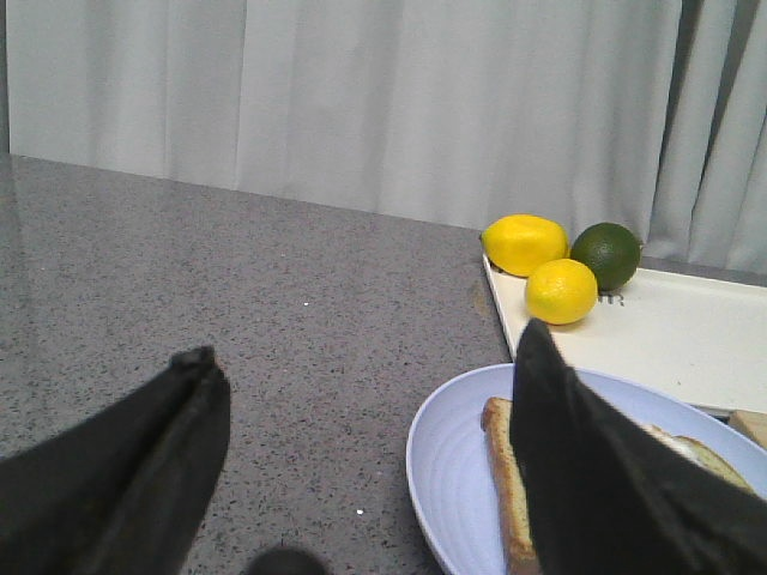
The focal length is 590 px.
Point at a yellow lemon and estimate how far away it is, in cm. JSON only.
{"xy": [560, 290], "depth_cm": 50.2}
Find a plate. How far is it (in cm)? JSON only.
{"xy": [451, 485], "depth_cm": 32.1}
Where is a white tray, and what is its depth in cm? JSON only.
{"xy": [686, 336], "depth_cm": 54.1}
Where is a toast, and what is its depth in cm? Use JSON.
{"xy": [520, 554], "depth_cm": 26.8}
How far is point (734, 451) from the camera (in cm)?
35.3
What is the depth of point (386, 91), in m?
0.699
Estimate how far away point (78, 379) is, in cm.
36.7
